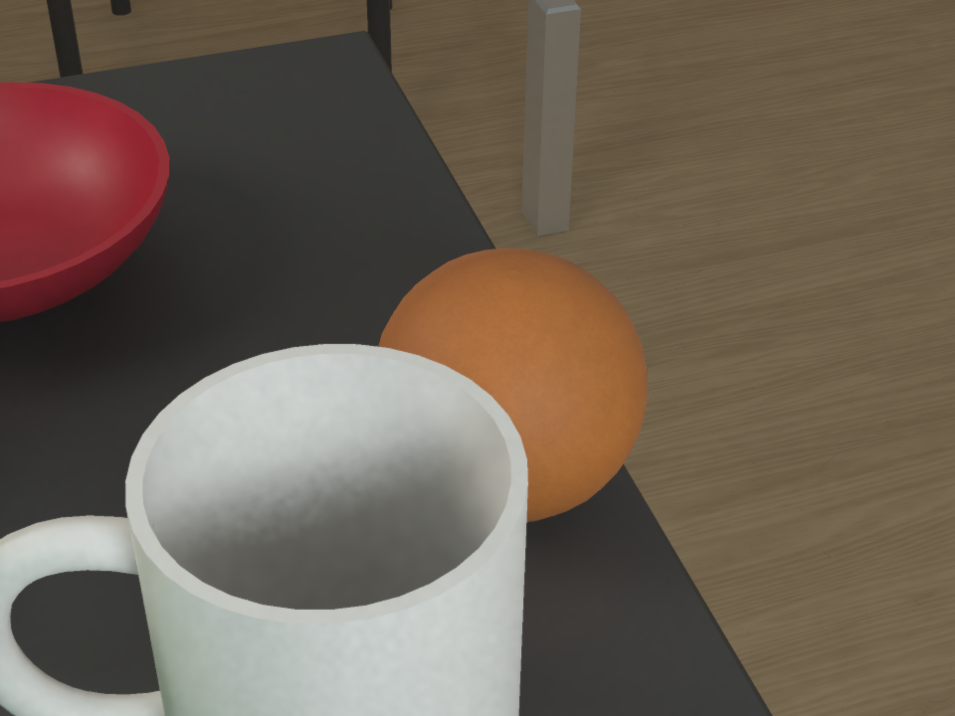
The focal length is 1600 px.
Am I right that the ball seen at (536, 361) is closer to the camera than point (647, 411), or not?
Yes

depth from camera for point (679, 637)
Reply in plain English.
Its depth is about 37.3 cm.

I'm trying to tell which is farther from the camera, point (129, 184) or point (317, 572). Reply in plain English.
The more distant is point (129, 184).

